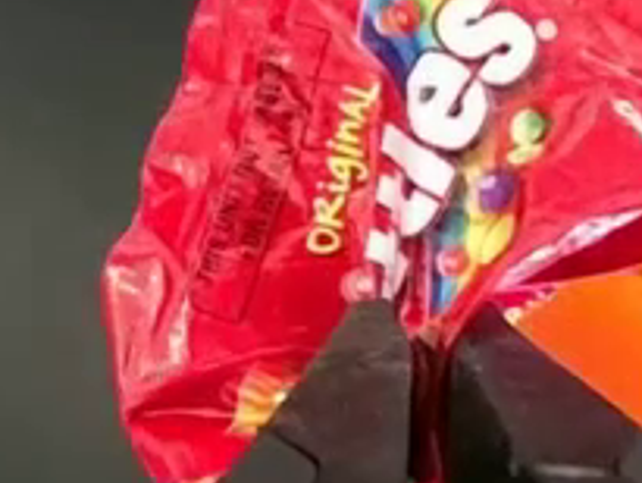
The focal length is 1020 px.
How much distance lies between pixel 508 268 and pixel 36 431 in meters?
0.27

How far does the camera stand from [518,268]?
0.336ft

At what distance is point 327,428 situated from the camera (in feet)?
0.25

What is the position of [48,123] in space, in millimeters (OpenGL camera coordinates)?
(-100, 44, -372)

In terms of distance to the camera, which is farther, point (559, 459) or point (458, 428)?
point (458, 428)

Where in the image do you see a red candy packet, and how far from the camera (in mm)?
(461, 139), 111 mm

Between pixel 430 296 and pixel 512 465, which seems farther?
pixel 430 296

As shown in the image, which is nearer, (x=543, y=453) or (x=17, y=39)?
(x=543, y=453)

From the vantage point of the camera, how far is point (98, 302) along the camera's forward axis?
35.3cm

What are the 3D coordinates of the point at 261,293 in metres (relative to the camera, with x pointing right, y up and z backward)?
(-0.007, -0.006, -0.118)

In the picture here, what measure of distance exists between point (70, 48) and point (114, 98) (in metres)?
0.03

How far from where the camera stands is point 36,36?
0.38 metres

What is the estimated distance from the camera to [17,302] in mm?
353

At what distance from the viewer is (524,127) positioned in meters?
0.11

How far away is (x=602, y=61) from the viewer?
10.9 centimetres

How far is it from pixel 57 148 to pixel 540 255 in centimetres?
29.4

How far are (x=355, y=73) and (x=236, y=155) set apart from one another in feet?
0.06

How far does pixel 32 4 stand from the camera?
386mm
